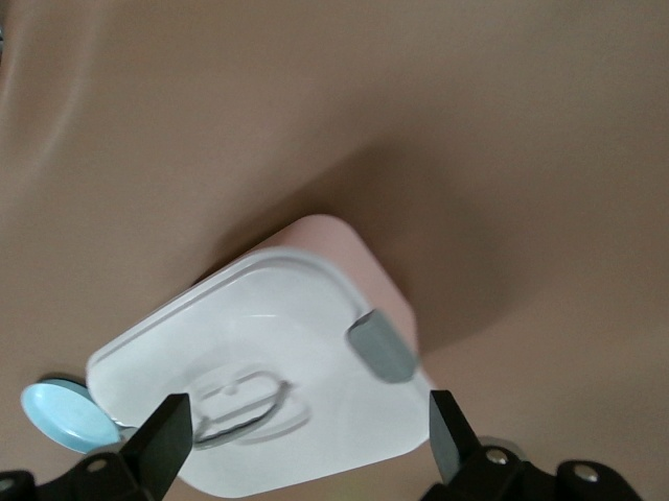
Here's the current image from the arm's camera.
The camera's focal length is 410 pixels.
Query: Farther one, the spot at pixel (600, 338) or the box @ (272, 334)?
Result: the spot at pixel (600, 338)
